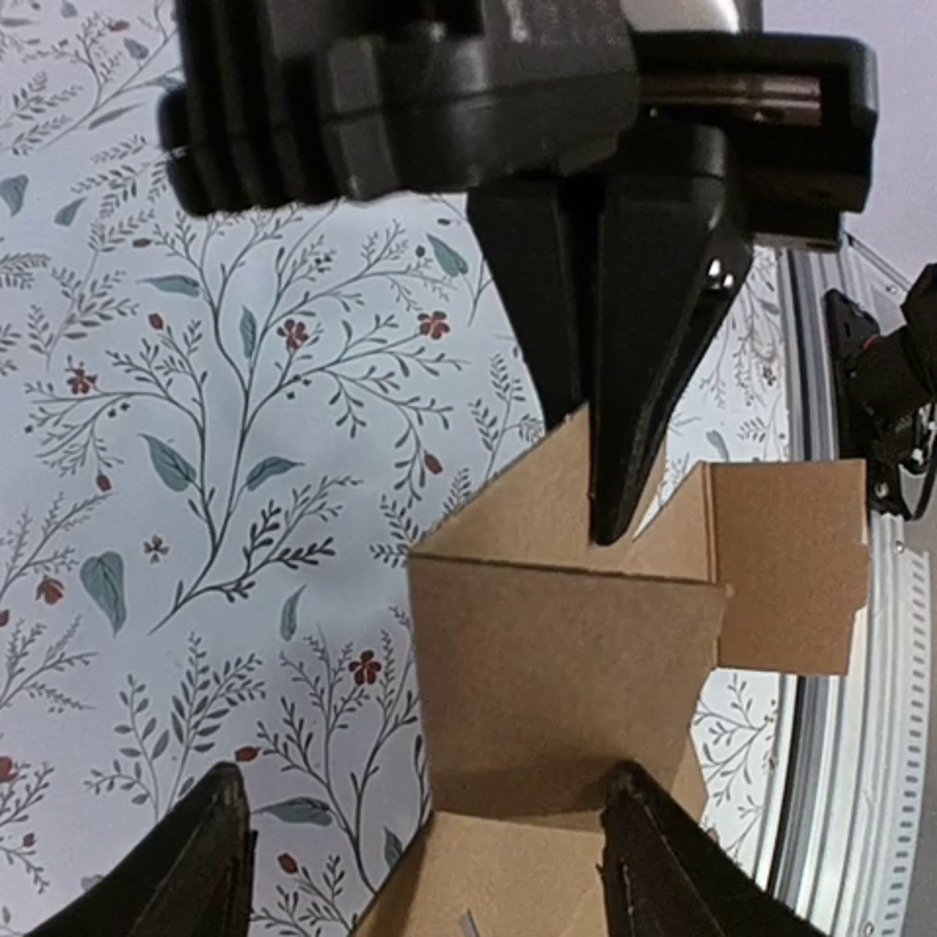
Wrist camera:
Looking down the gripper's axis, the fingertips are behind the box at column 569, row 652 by 0.009 m.
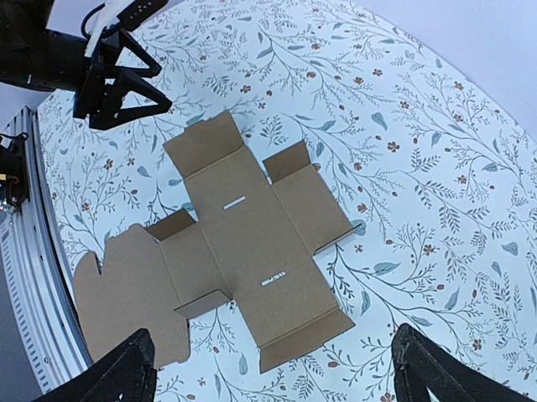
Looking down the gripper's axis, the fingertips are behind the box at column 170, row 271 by 0.203 m.
